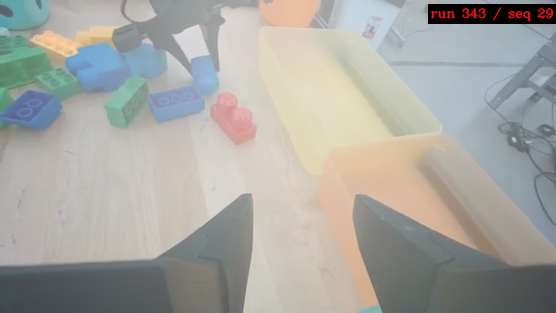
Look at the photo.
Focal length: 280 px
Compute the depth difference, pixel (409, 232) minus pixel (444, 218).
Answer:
-27.9 cm, approximately.
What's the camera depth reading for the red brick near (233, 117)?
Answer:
34.2 cm or so.
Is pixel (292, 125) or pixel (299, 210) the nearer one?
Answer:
Pixel (299, 210) is nearer the lens.
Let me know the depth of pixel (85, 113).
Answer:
Its depth is about 33.5 cm.
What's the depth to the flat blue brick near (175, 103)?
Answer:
Around 35.1 cm.
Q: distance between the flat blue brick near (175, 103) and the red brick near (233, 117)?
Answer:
7.7 cm
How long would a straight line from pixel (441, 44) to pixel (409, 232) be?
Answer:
334.0 cm
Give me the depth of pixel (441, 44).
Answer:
Somewhere near 277.8 cm.
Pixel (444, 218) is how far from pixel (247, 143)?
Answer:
I'd say 26.7 cm.
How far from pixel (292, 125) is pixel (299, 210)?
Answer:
Straight line: 11.2 cm.
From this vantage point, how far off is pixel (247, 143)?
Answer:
Maybe 36.0 cm.
